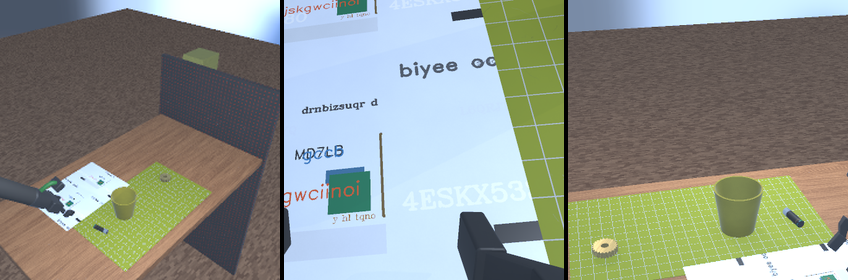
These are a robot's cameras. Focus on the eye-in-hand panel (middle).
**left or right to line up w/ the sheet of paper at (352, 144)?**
Left

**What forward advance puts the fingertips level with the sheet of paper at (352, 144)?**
Approx. 5.1 cm

